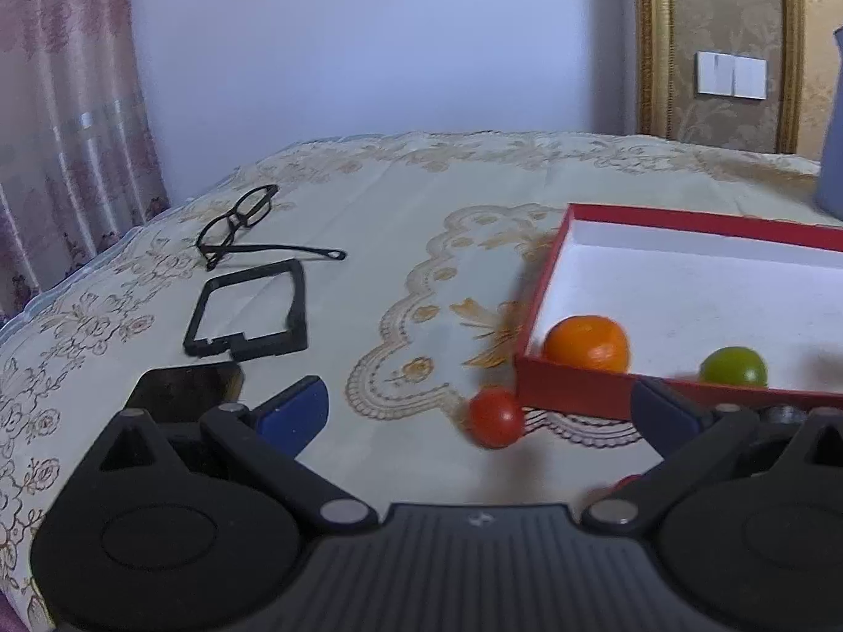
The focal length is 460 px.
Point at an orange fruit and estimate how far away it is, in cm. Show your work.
Location: (580, 341)
Edge pixels: (546, 336), (628, 346)
Apparent size = sqrt((628 - 546)^2 + (346 - 336)^2) = 83 px
Physical size: about 4.1 cm
Depth = focal length * physical size / apparent size = 460 * 4.1 / 83 = 22.7 cm
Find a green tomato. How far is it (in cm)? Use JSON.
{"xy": [737, 366], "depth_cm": 19.1}
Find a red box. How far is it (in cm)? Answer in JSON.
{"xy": [840, 319], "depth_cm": 25.3}
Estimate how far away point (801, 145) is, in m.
0.888
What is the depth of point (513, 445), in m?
0.203
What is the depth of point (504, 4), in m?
0.868
